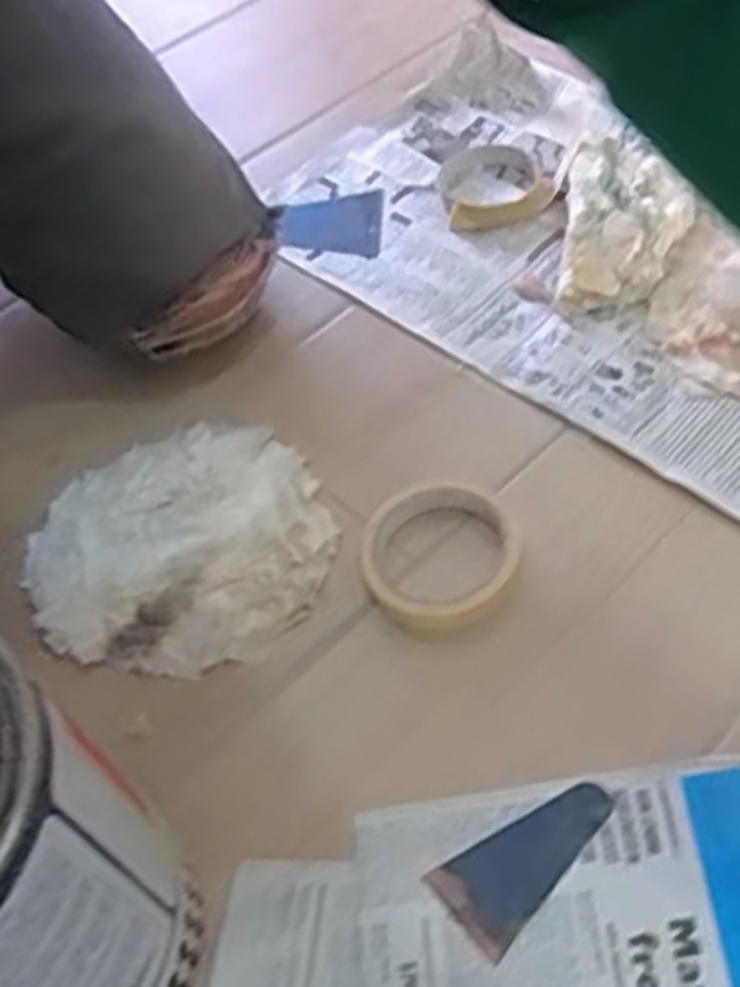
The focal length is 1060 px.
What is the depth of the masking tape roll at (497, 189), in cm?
84.2
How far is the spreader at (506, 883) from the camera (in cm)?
52.8
